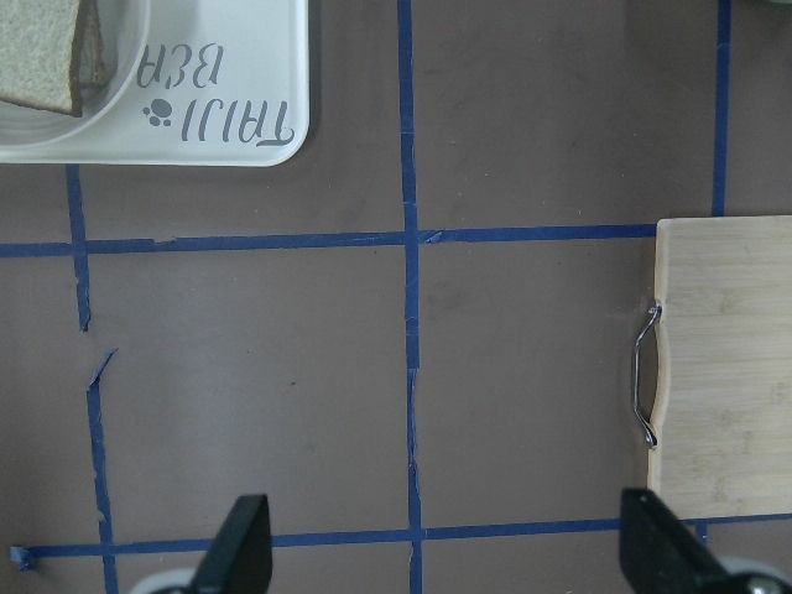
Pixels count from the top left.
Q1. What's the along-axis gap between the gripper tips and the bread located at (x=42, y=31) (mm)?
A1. 234 mm.

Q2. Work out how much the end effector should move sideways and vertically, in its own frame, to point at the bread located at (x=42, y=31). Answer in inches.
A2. 9.7 in to the left, 8.3 in up.

